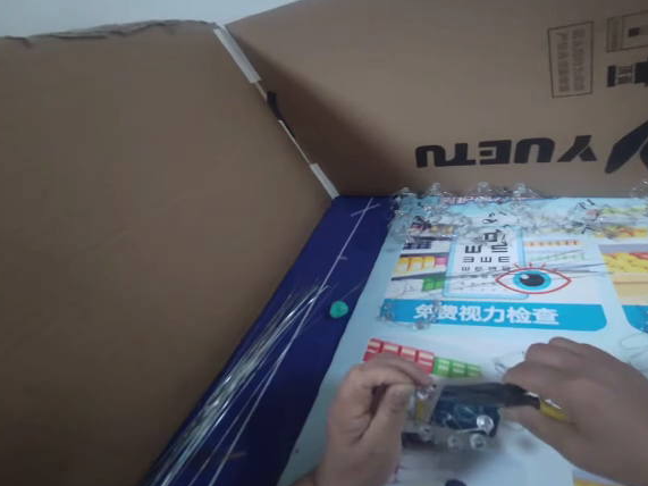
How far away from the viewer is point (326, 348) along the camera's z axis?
0.49 metres

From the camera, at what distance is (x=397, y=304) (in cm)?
47.6

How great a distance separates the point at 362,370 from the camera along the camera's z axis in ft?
0.93

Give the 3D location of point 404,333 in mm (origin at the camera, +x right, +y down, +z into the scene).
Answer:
(96, 135, 441)

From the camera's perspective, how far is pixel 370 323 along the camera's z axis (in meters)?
0.47

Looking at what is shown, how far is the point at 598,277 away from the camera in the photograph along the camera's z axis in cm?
38.5

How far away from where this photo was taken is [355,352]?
1.478ft

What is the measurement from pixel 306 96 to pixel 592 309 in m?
0.57

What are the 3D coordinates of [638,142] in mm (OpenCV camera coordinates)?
(411, -170, 377)

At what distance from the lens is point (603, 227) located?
422 millimetres

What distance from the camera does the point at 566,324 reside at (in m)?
0.36

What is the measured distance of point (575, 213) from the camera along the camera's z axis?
43.6cm

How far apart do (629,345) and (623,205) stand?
9.41 inches

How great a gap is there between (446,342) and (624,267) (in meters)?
0.24

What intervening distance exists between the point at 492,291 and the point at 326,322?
22.0 centimetres

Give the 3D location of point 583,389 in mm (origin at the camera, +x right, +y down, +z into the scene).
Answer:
(156, 117, 216)

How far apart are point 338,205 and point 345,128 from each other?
0.23m

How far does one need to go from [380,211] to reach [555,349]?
18.42 inches
